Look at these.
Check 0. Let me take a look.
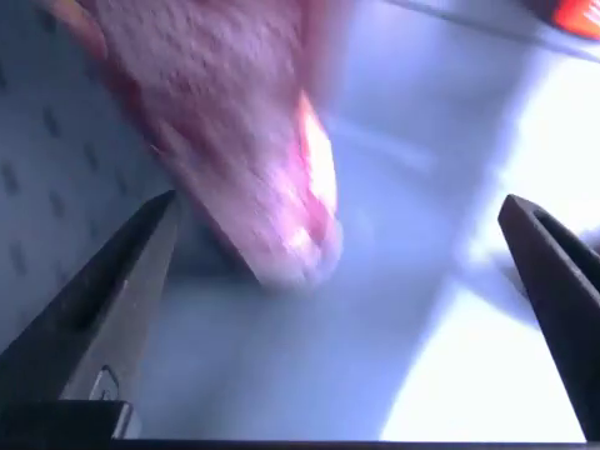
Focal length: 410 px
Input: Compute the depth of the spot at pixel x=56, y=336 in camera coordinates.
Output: About 73 millimetres
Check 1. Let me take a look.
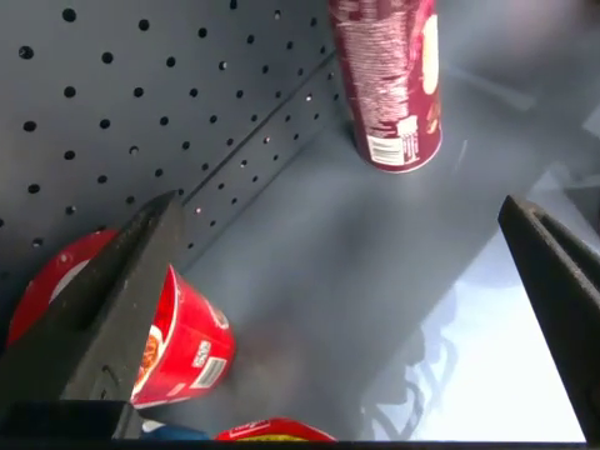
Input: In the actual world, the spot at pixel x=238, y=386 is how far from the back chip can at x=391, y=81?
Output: About 224 millimetres
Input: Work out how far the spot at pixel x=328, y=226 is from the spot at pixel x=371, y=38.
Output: About 134 millimetres
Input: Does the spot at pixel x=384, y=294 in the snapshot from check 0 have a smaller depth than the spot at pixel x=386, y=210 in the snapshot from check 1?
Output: Yes
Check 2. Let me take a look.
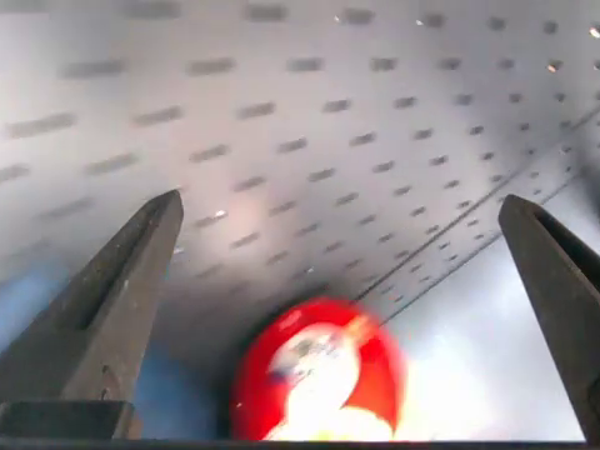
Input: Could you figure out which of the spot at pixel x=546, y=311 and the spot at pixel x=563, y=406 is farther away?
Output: The spot at pixel x=563, y=406
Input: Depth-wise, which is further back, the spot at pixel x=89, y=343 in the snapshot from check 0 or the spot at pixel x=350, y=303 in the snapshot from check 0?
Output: The spot at pixel x=350, y=303 in the snapshot from check 0
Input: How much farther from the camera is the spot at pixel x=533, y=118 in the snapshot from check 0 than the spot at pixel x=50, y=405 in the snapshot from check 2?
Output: 196 millimetres
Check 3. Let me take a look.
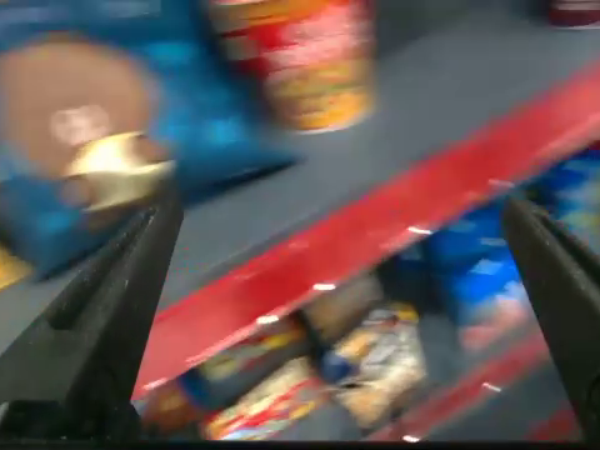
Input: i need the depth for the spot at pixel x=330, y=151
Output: About 286 millimetres
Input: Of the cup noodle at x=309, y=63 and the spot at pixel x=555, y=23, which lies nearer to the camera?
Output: The cup noodle at x=309, y=63
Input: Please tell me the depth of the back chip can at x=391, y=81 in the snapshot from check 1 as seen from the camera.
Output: About 246 millimetres
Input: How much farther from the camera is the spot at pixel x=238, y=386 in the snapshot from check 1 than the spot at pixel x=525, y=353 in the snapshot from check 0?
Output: 67 millimetres
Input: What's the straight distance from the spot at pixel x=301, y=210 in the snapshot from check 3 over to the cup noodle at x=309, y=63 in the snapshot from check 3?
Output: About 91 millimetres
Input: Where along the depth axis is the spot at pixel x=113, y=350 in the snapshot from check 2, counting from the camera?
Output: About 81 millimetres
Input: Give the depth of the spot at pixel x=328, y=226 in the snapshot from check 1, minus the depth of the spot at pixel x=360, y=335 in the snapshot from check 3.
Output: -179 millimetres
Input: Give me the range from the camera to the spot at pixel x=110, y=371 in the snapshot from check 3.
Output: About 80 millimetres
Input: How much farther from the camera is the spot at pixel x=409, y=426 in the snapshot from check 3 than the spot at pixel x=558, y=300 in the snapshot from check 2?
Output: 462 millimetres
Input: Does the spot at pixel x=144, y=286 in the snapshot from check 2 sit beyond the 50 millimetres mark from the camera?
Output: Yes
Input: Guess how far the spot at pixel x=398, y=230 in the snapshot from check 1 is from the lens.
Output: About 290 millimetres
